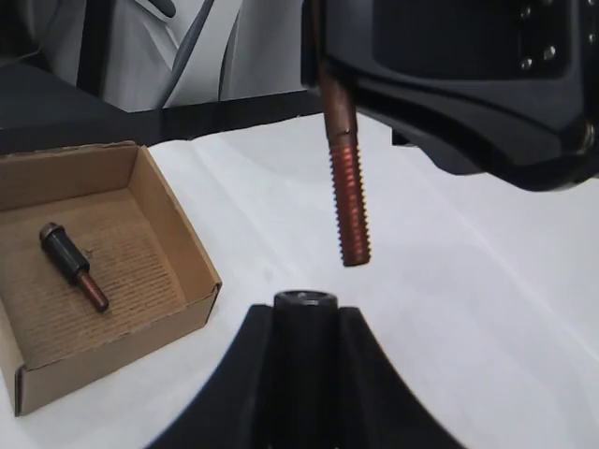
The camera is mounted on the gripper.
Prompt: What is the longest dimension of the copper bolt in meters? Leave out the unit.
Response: 0.052

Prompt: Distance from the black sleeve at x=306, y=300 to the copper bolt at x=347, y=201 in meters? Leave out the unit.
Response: 0.032

